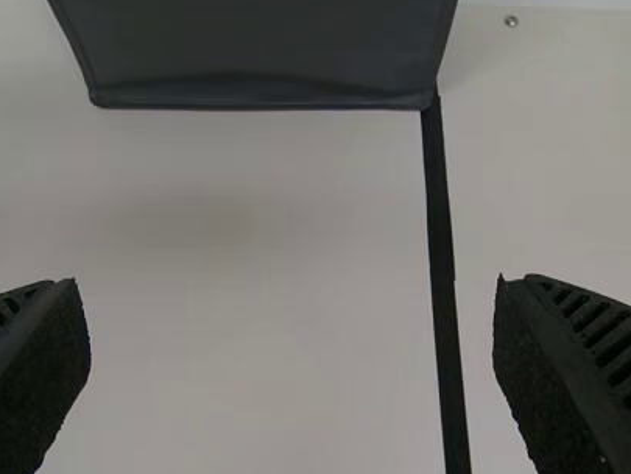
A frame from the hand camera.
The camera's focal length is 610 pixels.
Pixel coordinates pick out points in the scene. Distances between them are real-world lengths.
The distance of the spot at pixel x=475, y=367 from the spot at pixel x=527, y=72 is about 0.287 meters.
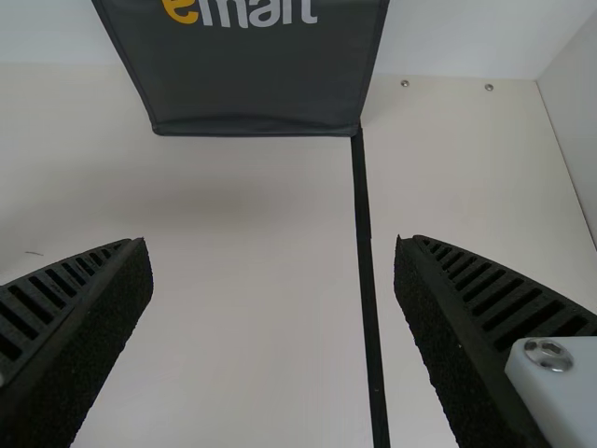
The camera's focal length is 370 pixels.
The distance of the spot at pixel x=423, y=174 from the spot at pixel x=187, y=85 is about 0.337 meters.
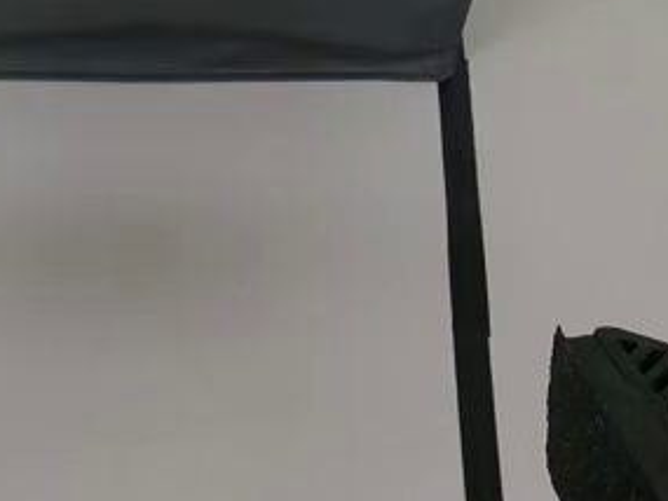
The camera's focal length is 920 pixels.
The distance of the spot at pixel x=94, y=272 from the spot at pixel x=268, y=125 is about 0.130 meters.
